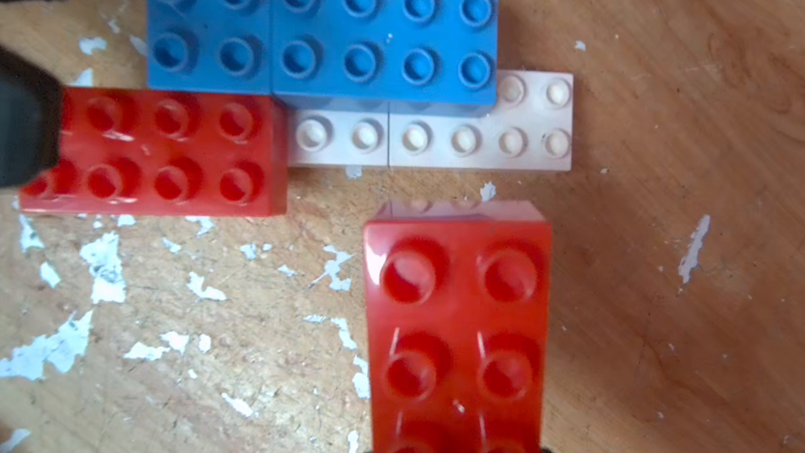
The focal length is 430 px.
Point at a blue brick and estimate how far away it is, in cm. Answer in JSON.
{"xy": [369, 38], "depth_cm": 12.8}
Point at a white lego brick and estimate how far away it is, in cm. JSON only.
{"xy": [518, 137], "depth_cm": 15.7}
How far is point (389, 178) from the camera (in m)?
0.16
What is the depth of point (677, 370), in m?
0.18
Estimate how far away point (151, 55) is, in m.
0.12
